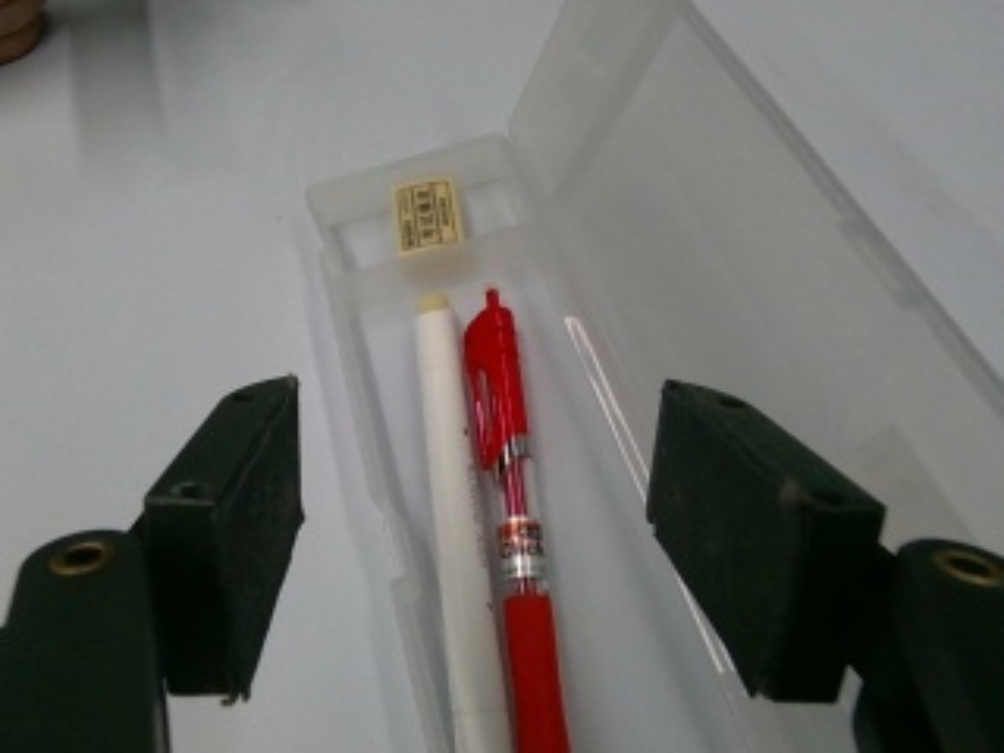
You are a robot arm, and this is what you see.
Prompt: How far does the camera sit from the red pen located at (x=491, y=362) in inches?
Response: 7.8 inches

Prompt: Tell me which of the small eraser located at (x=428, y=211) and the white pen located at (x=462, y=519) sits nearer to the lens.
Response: the white pen

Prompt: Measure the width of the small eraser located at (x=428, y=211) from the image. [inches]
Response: 0.8 inches

